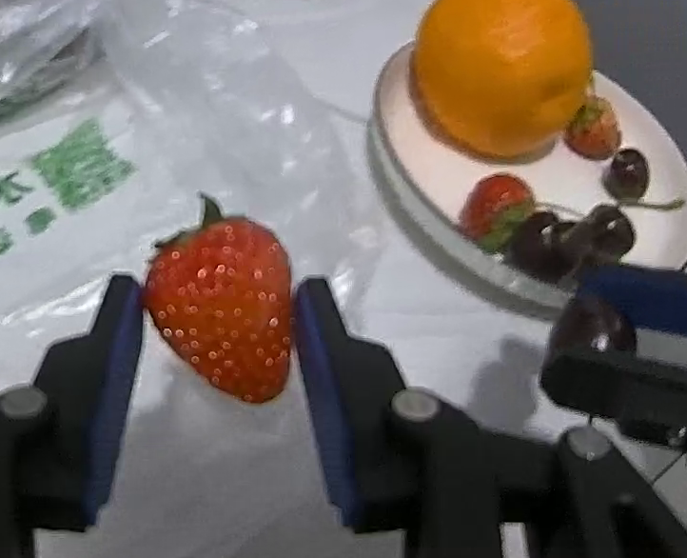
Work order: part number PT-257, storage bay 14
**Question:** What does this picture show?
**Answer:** It shows grippers handling fruit beside a plate of fruit on a white surface.

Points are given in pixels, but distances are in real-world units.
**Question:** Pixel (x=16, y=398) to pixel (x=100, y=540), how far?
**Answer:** 110 millimetres.

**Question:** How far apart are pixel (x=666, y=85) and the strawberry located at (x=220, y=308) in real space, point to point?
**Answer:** 523 millimetres.

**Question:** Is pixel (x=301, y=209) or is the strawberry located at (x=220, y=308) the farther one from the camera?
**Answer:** Pixel (x=301, y=209).

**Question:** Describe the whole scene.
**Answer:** A black gripper with blue pads on its jaws has a red strawberry between its fingers, above a white surface. A plate at the upper right holds an orange, two more strawberries and some dark cherries, and another gripper at the right has a dark round fruit at its jaws. Clear plastic with green printing lies at the left.

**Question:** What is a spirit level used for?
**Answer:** Checking that a surface is level or upright.

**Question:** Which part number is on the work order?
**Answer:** PT-257

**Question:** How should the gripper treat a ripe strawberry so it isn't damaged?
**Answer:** Hold it lightly, without squeezing.

